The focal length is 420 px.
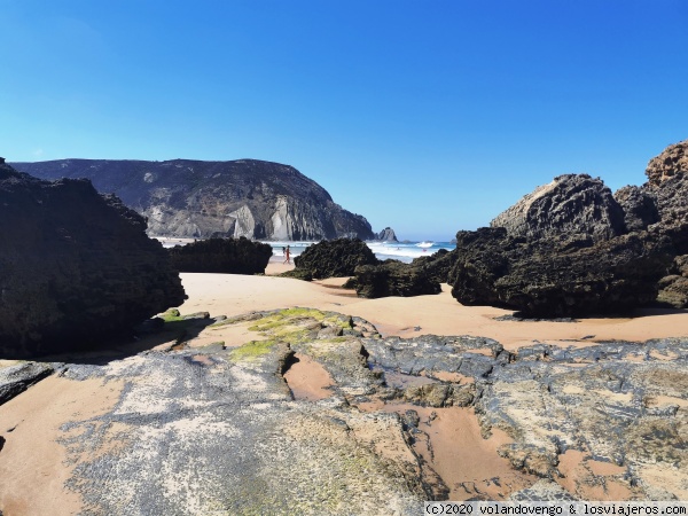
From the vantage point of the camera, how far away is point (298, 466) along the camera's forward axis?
2.96 meters

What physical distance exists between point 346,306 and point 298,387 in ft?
18.0

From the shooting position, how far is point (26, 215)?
6.48 meters

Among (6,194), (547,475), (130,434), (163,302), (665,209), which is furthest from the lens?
(665,209)

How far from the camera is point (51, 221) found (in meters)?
6.83

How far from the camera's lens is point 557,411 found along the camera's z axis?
3650 millimetres

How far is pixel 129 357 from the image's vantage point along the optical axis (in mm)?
5680

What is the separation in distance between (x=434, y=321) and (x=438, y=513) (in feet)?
17.6

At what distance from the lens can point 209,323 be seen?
7949mm

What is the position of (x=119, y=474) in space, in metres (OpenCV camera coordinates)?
(-1.60, 1.54, 2.99)

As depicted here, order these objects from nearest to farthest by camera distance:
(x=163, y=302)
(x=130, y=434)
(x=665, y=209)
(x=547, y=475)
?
(x=547, y=475), (x=130, y=434), (x=163, y=302), (x=665, y=209)

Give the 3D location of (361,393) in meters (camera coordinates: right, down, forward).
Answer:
(0.18, 1.39, 4.27)

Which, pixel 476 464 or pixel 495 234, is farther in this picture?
pixel 495 234

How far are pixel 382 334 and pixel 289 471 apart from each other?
14.2ft

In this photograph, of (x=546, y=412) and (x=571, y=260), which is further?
(x=571, y=260)

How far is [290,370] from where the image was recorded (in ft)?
16.4

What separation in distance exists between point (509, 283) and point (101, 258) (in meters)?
7.64

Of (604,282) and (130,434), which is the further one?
(604,282)

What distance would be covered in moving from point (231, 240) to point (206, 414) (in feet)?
61.3

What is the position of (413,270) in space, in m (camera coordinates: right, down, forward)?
(2.23, 0.39, 13.42)

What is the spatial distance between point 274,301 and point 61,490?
822 centimetres

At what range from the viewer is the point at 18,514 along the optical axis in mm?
2729

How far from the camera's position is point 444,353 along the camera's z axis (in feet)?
18.0
